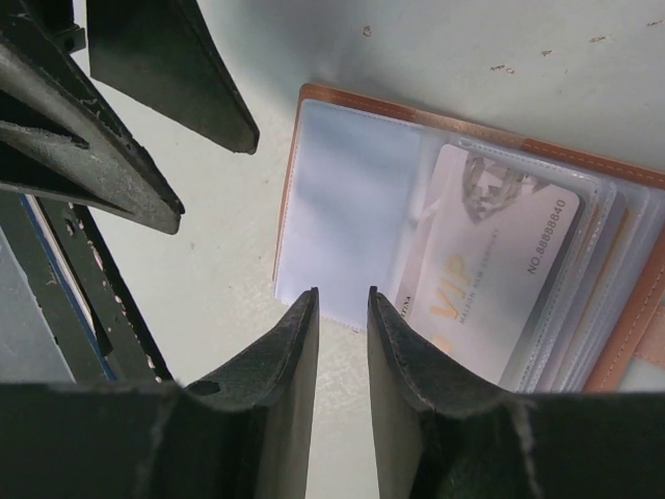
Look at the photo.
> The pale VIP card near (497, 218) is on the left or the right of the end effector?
right
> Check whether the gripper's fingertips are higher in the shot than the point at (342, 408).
yes
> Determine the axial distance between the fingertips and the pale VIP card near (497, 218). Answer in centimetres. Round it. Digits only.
2
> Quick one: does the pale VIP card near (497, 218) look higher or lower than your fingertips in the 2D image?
higher
